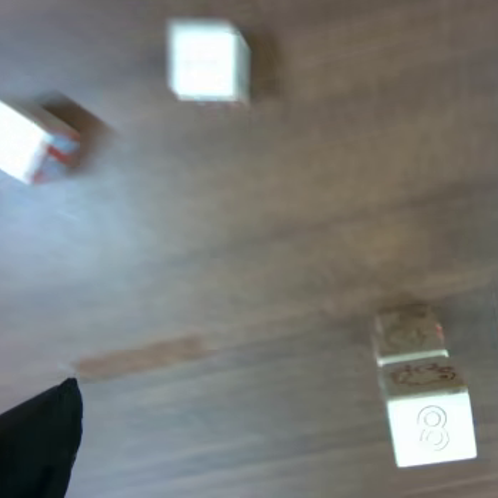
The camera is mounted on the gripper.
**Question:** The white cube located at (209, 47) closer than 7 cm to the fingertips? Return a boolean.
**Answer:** False

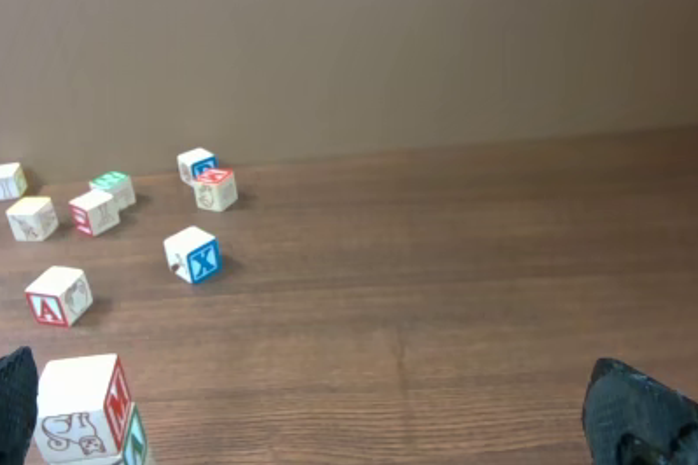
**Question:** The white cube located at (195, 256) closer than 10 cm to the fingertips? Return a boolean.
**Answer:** False

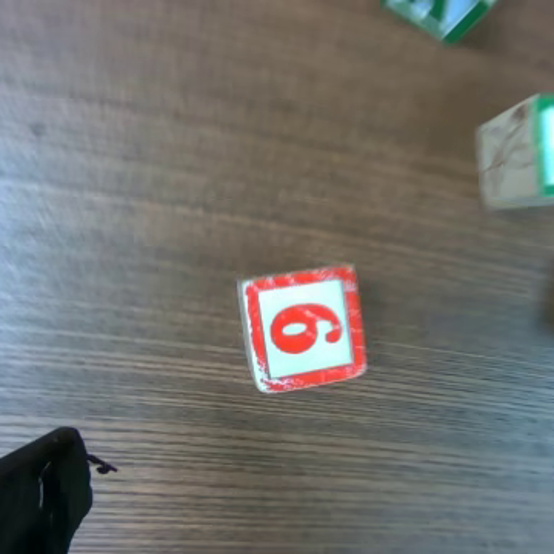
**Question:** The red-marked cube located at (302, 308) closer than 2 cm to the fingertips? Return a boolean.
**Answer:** False

